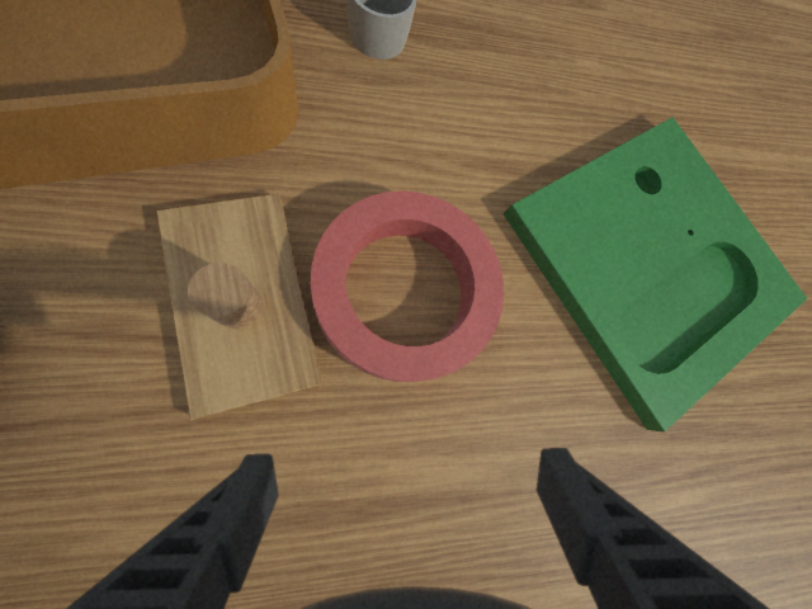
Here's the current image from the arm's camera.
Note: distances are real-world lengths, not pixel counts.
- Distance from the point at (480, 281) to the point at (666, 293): 154mm
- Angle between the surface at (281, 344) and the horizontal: 0°
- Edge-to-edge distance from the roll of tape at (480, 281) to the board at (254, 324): 5mm
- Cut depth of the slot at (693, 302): 9mm
